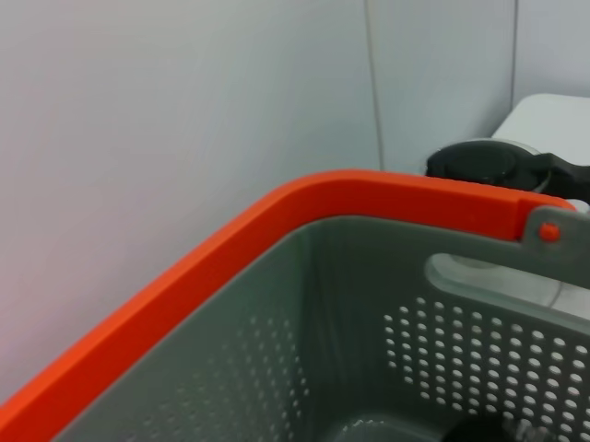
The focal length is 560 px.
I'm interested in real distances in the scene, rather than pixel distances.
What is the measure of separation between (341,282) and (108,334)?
13.8 cm

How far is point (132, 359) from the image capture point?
9.32 inches

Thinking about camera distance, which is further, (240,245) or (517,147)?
(517,147)

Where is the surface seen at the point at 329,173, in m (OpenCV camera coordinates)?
(0.021, -0.026, 0.289)

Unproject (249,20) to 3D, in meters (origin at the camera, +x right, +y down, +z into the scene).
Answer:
(-0.021, -0.107, 0.295)

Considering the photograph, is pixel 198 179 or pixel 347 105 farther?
pixel 347 105

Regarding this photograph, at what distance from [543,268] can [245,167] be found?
6.39 inches

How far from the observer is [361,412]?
376 millimetres

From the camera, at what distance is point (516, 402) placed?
0.313m

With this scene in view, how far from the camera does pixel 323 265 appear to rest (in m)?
0.310

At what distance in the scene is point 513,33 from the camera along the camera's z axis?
2.284 feet

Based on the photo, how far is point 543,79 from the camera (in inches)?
28.23

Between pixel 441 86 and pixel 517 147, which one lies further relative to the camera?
pixel 441 86

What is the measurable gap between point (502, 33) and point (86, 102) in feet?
1.822

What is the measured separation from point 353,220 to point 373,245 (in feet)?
0.059

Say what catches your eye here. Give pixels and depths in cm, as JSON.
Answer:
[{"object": "orange-red handle", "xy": [277, 222], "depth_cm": 28.3}]

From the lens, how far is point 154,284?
24.2cm

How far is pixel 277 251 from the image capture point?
28.8 centimetres
